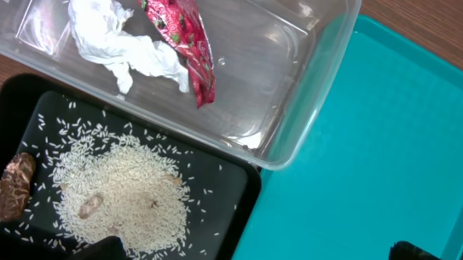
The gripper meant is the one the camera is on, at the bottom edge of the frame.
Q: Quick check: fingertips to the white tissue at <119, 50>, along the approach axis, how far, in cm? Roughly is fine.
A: 22
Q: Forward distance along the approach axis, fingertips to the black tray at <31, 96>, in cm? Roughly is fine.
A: 22
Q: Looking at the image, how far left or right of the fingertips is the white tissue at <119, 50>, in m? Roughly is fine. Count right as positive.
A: -0.14
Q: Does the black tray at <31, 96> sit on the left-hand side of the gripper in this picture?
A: yep
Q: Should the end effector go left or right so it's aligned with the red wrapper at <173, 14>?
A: left
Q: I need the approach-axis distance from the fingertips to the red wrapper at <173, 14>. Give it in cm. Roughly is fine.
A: 24
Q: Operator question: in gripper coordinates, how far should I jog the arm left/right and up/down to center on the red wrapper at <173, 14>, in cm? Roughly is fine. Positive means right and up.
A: -9, 8
